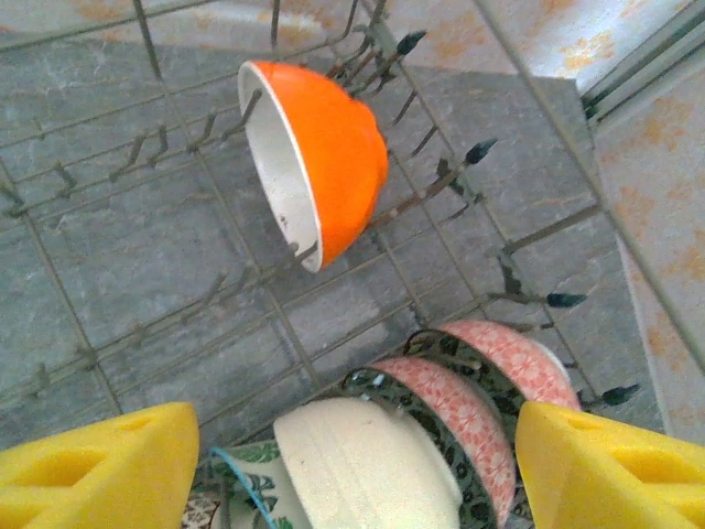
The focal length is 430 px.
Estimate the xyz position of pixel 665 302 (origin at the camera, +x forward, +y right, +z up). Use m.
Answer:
(0.206, 0.149, -0.020)

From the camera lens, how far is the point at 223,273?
0.315 m

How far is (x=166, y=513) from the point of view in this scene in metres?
0.079

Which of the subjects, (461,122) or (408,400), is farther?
(461,122)

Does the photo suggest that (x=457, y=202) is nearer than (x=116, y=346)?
No

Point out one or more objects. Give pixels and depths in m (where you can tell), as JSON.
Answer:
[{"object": "white bowl", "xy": [364, 463], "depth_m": 0.182}, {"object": "green-patterned bowl", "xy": [237, 485]}, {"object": "orange bowl", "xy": [331, 154], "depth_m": 0.198}]

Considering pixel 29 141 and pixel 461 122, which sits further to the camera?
pixel 461 122

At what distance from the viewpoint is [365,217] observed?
0.746 feet

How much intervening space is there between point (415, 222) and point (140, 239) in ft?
0.703

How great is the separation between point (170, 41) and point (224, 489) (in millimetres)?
335

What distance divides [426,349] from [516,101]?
0.986 ft

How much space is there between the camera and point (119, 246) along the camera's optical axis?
303 millimetres

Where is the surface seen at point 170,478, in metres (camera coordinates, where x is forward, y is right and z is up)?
(0.080, -0.035, -0.041)

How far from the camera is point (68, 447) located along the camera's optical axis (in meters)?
0.071

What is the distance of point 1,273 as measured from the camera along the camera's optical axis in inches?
11.03

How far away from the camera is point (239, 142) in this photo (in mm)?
344

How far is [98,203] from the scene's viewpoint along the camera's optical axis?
30.6 centimetres

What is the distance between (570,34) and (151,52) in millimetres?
359
